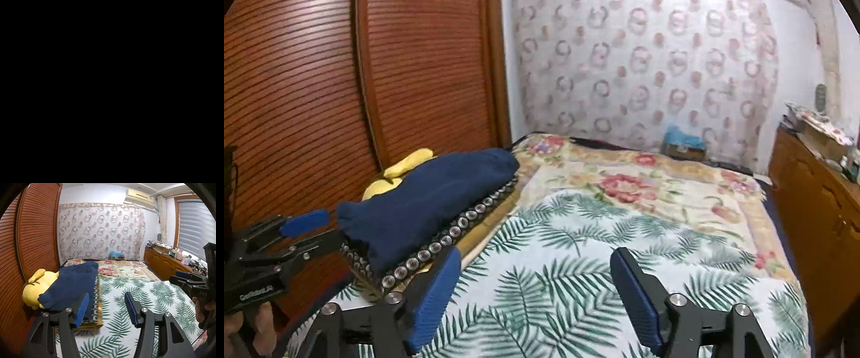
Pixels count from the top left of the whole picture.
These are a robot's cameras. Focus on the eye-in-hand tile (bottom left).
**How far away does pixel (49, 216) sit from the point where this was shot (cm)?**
65.5 centimeters

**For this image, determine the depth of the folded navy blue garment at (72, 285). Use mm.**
276 millimeters

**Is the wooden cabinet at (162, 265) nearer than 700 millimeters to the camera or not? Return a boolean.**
false

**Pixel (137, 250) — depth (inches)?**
84.1 inches

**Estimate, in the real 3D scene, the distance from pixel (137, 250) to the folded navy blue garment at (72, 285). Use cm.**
219.7 centimeters

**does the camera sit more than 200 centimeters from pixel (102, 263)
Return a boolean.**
false

